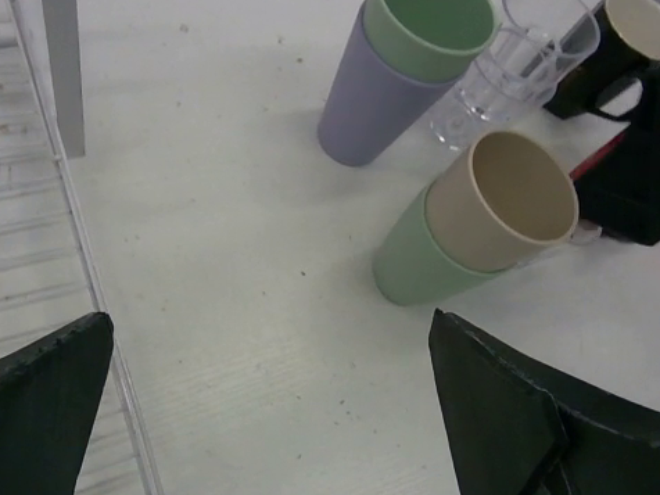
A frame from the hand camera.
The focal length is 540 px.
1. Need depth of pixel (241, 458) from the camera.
roughly 35.0 cm
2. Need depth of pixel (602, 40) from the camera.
roughly 52.0 cm
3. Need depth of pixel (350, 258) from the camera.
roughly 44.0 cm
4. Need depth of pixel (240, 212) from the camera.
roughly 42.2 cm
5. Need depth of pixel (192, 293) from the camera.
roughly 38.3 cm
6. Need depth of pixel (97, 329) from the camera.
roughly 13.5 cm
